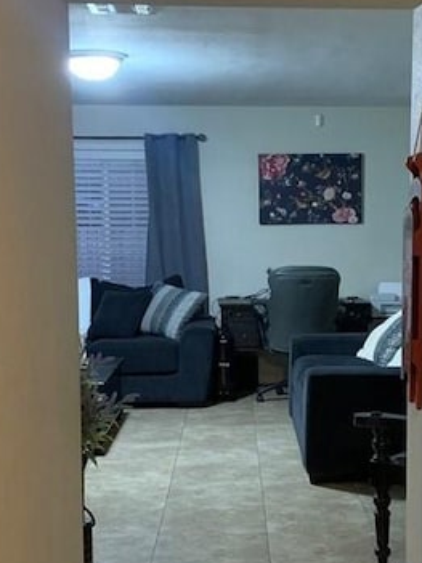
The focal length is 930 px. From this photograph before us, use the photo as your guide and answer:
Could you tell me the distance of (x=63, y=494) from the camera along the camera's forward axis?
2.82 meters

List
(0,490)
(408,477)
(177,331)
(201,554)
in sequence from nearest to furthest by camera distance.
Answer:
1. (0,490)
2. (408,477)
3. (201,554)
4. (177,331)

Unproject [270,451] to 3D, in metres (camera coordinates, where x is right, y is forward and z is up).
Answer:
(0.36, 5.54, -1.03)

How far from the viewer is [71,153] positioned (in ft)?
10.1

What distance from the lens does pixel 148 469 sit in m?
5.22

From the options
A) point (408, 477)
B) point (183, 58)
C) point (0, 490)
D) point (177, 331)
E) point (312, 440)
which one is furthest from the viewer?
point (177, 331)

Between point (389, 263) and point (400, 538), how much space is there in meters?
4.18

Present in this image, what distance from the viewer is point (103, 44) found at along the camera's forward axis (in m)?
5.39

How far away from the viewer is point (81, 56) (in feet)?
18.1

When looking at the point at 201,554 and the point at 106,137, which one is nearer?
the point at 201,554

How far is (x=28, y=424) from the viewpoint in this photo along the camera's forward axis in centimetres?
238

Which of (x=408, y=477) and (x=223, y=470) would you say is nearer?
(x=408, y=477)

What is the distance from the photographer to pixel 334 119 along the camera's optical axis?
787cm

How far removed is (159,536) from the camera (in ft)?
13.3

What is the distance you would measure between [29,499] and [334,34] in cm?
339

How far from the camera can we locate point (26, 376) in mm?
2384

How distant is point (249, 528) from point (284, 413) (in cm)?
255

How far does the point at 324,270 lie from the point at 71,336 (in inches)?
159

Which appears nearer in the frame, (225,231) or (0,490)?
(0,490)

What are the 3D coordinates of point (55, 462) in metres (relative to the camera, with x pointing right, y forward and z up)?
(-0.45, 2.72, -0.53)

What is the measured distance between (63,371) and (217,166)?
5.19 m

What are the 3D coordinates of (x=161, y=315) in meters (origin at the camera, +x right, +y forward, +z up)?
(-0.37, 7.07, -0.26)

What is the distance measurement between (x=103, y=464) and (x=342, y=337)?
1812mm
